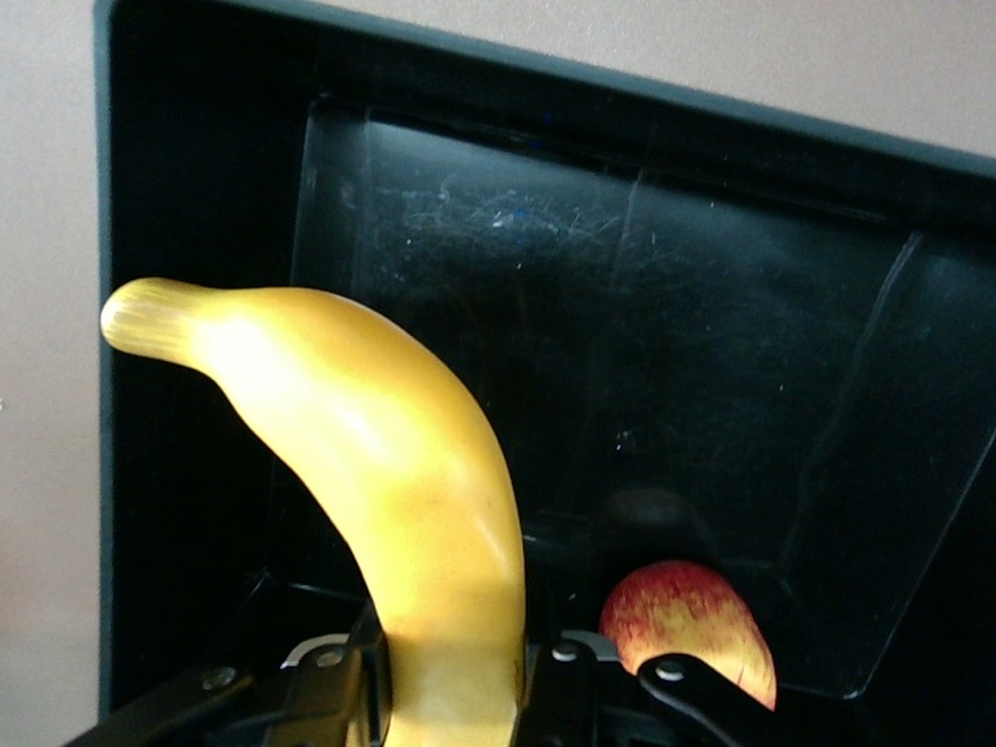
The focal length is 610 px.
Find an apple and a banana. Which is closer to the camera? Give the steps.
Apple: at (673, 606), depth ≈ 23.5 cm
Banana: at (364, 413), depth ≈ 11.4 cm
Compare the depths: 11.4 < 23.5
Closer to the camera: banana
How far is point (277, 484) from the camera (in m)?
0.272
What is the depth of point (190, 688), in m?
0.105
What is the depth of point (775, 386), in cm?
24.8
